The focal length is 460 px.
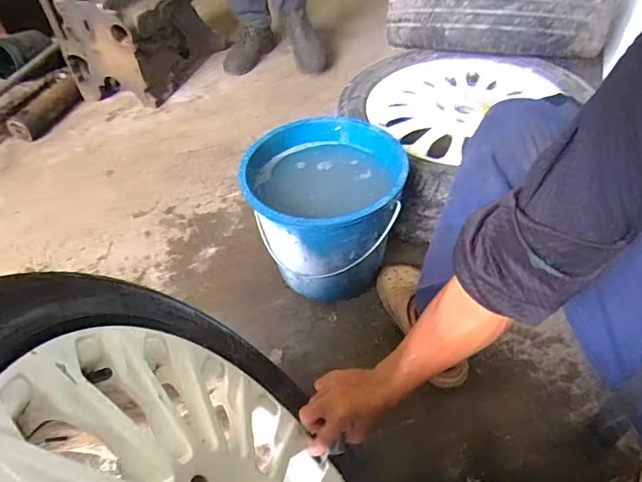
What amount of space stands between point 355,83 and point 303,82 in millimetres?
521

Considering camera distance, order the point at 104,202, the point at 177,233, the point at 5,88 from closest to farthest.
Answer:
the point at 177,233, the point at 104,202, the point at 5,88

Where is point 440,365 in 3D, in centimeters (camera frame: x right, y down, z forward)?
(13.2, 13.7, 50.4)

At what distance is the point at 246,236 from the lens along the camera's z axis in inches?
42.36

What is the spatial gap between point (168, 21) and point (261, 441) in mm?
1467

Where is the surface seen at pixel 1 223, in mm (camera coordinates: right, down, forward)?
(-849, -46, 1214)

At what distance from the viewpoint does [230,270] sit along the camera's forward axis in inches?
39.60

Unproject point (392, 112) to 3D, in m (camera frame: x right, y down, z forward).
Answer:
(0.165, -0.299, 1.063)

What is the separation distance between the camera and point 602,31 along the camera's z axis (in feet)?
3.86

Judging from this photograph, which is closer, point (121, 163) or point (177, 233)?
point (177, 233)

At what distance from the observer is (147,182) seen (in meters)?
1.27

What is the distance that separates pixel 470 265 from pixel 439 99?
76.9 centimetres

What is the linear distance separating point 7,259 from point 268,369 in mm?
867

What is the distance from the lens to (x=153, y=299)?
1.610 feet

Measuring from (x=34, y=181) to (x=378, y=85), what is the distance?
1.03 meters

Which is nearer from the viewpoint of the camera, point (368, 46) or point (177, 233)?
point (177, 233)

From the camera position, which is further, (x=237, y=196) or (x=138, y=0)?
(x=138, y=0)

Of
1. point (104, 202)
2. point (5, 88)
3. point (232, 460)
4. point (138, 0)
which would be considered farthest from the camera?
point (5, 88)

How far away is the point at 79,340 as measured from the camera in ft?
1.24

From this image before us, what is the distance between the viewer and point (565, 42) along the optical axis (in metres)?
1.12

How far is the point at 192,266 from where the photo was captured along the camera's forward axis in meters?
1.03

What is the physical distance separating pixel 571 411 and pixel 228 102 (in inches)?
52.14

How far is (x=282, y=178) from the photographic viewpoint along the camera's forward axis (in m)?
0.85
